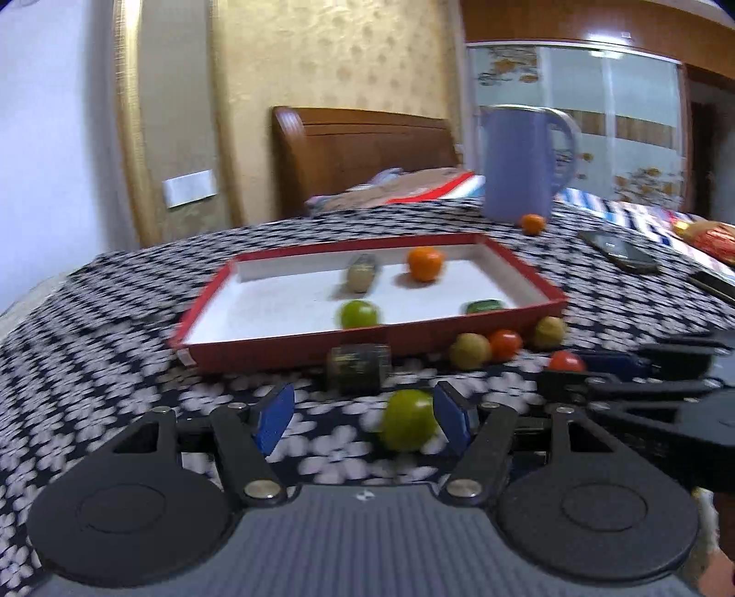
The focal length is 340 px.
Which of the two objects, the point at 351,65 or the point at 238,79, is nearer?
the point at 238,79

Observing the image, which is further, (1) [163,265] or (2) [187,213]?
(2) [187,213]

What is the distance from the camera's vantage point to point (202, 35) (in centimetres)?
80.9

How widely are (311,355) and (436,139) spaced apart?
2459 mm

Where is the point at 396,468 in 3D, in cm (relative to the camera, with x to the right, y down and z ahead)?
(1.7, 8.6, 16.7)

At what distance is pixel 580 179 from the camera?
113.09 inches

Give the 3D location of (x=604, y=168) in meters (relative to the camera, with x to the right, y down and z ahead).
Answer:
(2.437, -1.386, 2.651)

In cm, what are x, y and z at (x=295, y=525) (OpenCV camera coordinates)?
(-1.2, 3.8, 4.9)

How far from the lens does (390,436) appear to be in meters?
0.171

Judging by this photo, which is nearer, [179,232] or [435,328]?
[435,328]

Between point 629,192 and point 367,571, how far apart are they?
388.6 cm

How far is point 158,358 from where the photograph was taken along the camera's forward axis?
0.275 meters

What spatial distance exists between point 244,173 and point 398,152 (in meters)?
1.026

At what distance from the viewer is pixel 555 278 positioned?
14.46 inches

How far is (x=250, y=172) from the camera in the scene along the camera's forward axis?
3.934 feet

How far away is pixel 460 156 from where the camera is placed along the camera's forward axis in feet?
8.675

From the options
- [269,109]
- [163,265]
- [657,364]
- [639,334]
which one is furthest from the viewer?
[269,109]

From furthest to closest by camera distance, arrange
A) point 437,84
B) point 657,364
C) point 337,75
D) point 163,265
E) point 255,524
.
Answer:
point 437,84, point 337,75, point 163,265, point 657,364, point 255,524

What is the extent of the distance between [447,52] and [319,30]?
5.676 ft

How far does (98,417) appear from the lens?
199 mm

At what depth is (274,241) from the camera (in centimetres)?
58.1

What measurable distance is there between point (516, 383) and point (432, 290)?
0.159 metres

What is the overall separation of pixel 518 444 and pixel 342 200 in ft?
4.141
